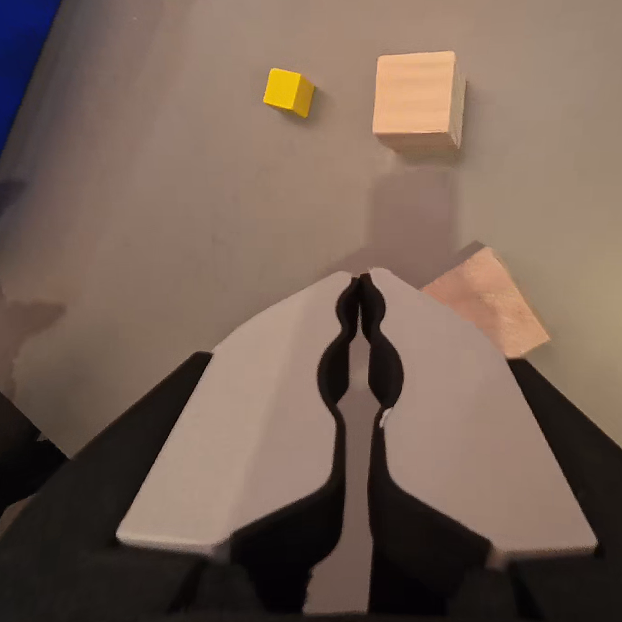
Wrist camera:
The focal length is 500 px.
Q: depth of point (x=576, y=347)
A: About 10.0 in.
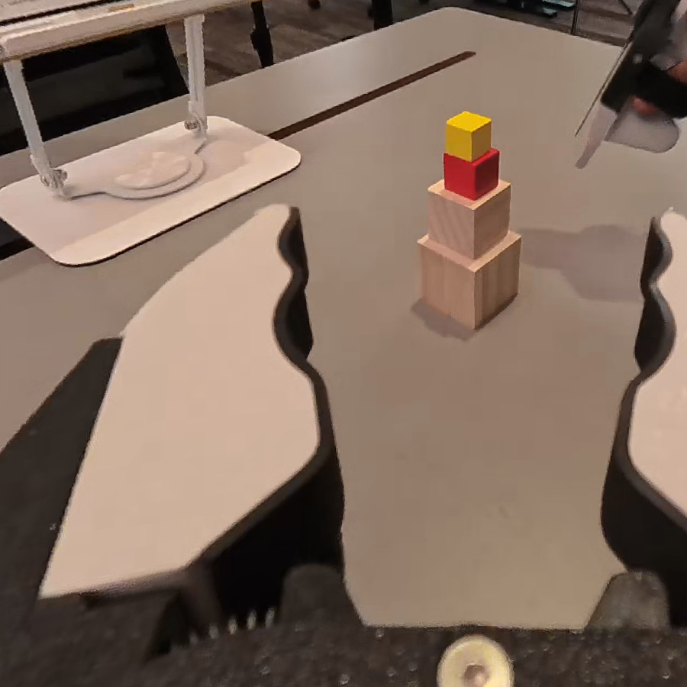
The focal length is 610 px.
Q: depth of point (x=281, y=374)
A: About 3.4 in.
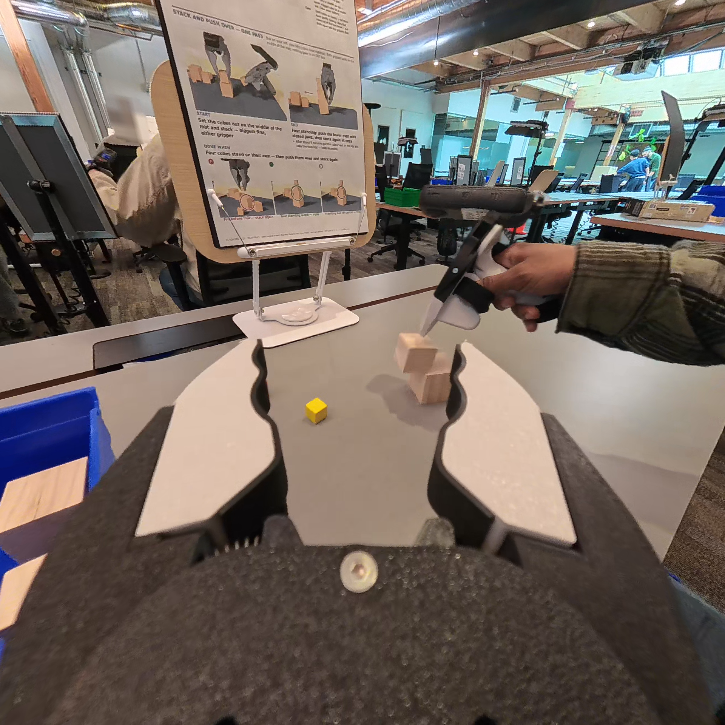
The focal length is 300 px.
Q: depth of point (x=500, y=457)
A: About 2.9 in.
